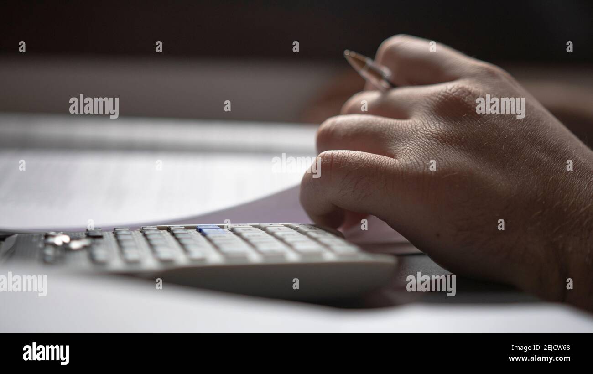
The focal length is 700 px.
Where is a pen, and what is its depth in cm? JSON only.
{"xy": [370, 70], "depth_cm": 30.8}
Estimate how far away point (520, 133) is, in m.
0.257
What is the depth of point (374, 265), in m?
0.211
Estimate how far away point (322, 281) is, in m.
0.210
